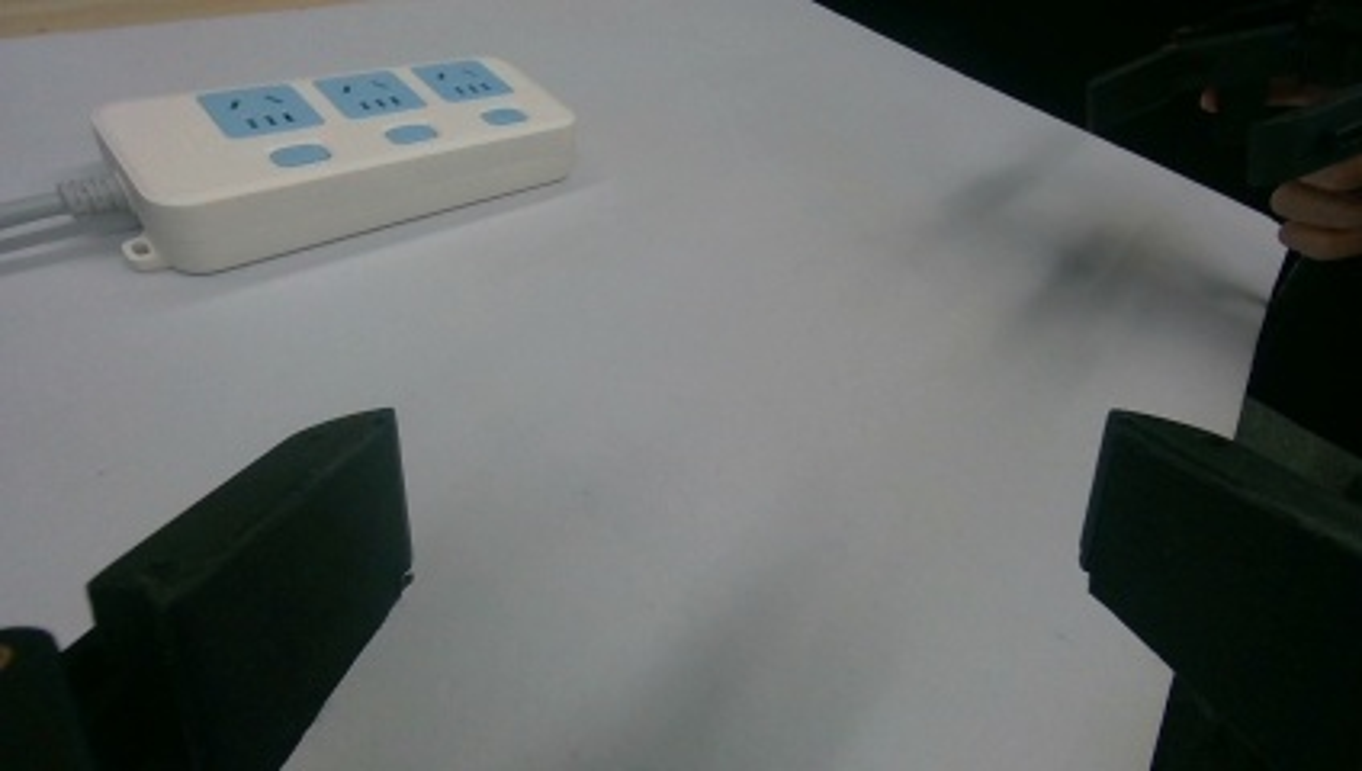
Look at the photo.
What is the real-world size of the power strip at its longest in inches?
6.4
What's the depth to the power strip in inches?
9.4
